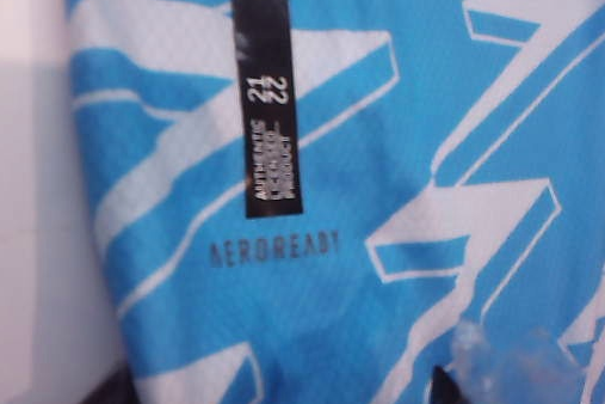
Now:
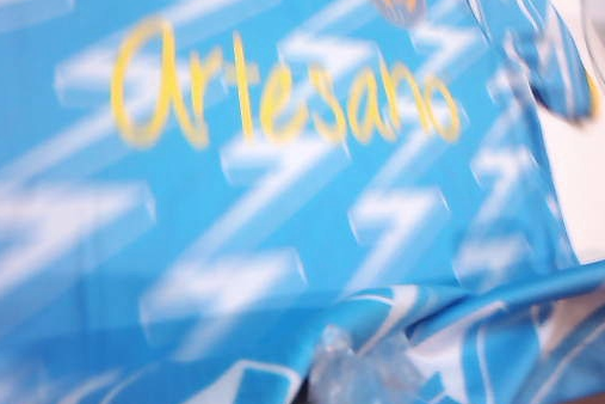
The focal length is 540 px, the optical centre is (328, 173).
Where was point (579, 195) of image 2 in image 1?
out of view
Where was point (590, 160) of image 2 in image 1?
out of view
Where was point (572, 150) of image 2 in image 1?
out of view
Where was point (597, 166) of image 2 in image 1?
out of view
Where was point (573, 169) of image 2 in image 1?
out of view
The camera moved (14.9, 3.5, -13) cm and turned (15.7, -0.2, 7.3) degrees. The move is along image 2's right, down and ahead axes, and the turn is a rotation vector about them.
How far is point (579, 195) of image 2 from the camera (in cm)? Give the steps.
Match in image 1: out of view, so can't triangulate
Depth ≈ 51.4 cm
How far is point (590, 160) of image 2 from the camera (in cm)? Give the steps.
Match in image 1: out of view, so can't triangulate
Depth ≈ 54.9 cm
